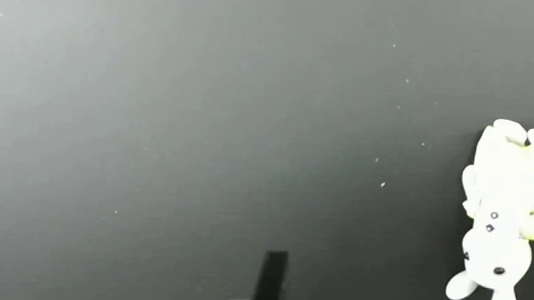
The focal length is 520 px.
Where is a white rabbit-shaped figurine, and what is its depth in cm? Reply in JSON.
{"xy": [513, 176], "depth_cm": 23.7}
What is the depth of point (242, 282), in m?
0.285
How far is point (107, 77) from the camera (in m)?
0.258
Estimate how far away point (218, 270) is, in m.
0.284
